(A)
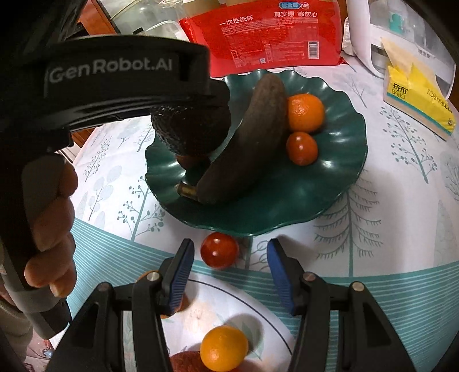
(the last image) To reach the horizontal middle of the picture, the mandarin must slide left.
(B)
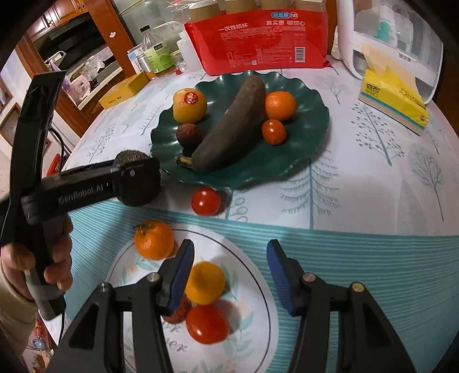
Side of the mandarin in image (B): left.
